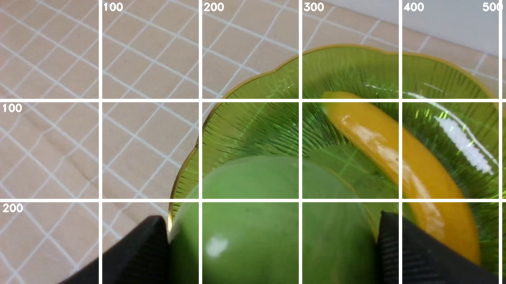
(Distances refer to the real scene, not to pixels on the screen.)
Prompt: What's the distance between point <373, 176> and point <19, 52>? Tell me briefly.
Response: Straight-line distance, point <373, 176> to point <19, 52>: 47.7 centimetres.

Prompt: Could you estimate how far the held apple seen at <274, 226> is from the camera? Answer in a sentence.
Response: The held apple seen at <274, 226> sits 9.6 centimetres from the camera.

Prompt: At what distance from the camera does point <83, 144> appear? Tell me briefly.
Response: The scene depth at point <83, 144> is 37.4 centimetres.

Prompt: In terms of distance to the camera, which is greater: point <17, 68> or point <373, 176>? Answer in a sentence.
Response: Of point <17, 68> and point <373, 176>, the camera is farther from point <17, 68>.

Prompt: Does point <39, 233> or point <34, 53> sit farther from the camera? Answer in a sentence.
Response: Of point <39, 233> and point <34, 53>, the one with the larger depth is point <34, 53>.

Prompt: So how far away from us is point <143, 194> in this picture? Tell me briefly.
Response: Point <143, 194> has a depth from the camera of 32.8 centimetres.

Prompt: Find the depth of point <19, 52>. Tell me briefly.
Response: The depth of point <19, 52> is 47.7 centimetres.

